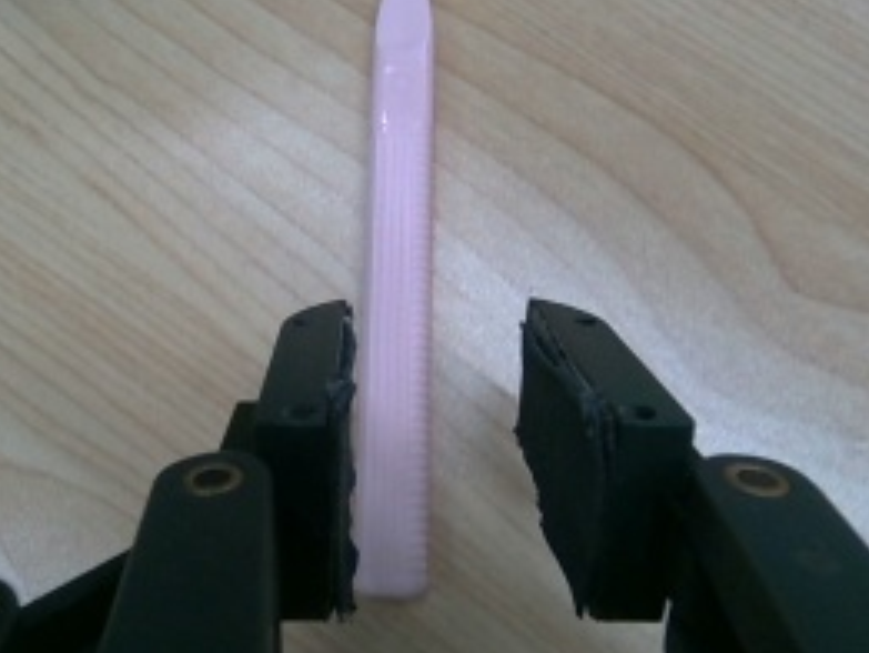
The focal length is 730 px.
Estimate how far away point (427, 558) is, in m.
0.126
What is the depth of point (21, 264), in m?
0.149
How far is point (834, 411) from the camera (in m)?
0.126
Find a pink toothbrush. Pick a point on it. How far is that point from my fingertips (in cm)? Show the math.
Where the fingertips would meet: at (432, 361), depth ~ 11.2 cm
Pink toothbrush: at (394, 348), depth ~ 13.7 cm
Forward = object depth - fingertip depth = 13.7 - 11.2 = 2.5 cm
Right of the fingertips ~ -0.5 cm
Down from the fingertips ~ -0.1 cm
Total distance = sqrt(forward**2 + right**2 + down**2) = sqrt(2.5**2 + (-0.5)**2 + (-0.1)**2) = 2.6 cm
